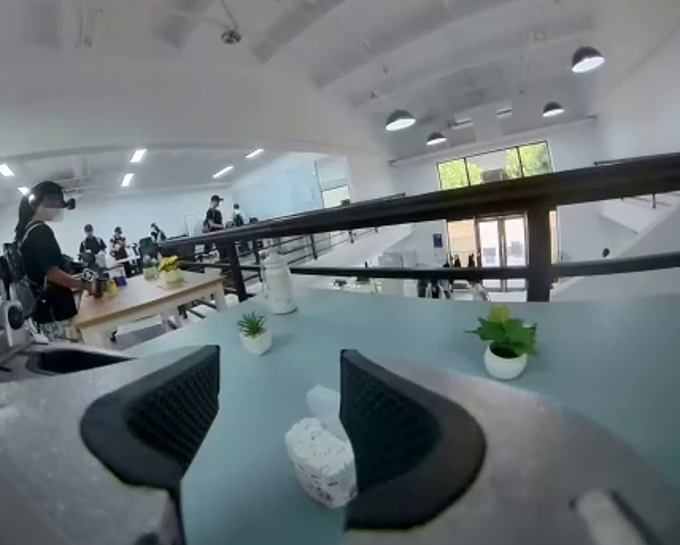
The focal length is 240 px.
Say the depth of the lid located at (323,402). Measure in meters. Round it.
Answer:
0.2 m
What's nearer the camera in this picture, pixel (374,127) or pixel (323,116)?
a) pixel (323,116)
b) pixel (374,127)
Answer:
a) pixel (323,116)
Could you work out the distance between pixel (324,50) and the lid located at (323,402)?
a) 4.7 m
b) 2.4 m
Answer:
a) 4.7 m
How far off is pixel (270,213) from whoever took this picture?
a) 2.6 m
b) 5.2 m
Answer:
b) 5.2 m
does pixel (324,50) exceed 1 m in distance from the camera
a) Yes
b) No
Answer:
a) Yes
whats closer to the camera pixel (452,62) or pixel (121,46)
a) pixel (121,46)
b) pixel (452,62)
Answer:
a) pixel (121,46)
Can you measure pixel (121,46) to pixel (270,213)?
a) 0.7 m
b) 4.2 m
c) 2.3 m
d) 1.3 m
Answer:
b) 4.2 m
